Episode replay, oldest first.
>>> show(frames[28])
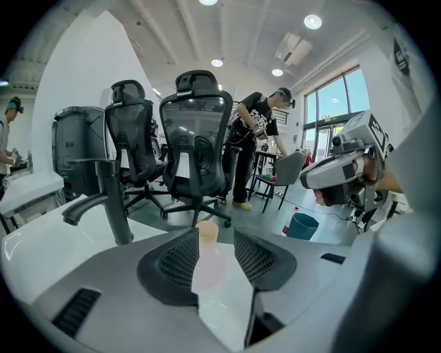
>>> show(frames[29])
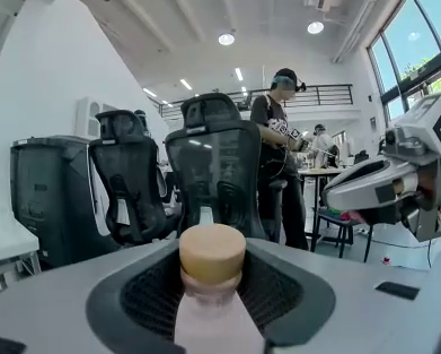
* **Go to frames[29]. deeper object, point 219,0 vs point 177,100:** point 177,100
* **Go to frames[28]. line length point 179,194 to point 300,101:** 6840 millimeters
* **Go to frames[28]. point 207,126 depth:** 575 millimeters
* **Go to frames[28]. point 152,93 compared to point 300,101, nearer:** point 152,93
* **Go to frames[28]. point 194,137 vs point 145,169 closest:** point 194,137
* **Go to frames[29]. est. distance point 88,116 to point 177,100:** 4788 millimeters
